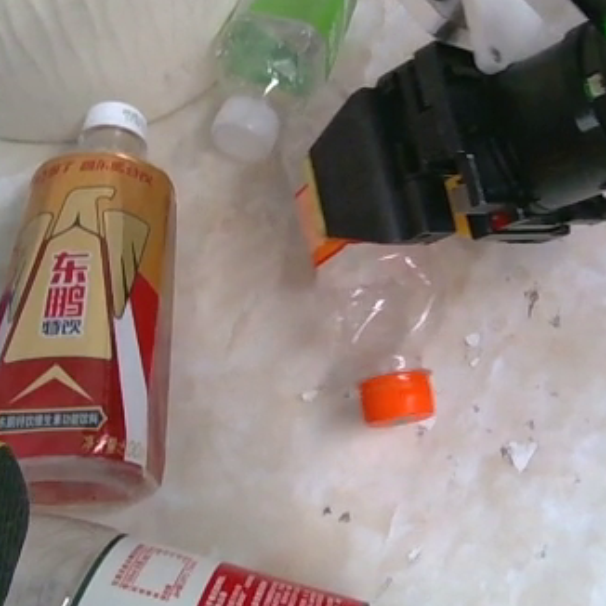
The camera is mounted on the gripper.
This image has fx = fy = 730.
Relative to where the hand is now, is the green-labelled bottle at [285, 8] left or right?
The answer is left.
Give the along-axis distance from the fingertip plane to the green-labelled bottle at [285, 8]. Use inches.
12.9in.
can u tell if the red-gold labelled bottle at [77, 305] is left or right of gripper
Left!
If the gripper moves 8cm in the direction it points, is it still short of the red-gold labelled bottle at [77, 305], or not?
yep
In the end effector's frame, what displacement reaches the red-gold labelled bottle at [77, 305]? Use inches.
Move the gripper 4.6in left, 3.1in down and 6.4in forward.
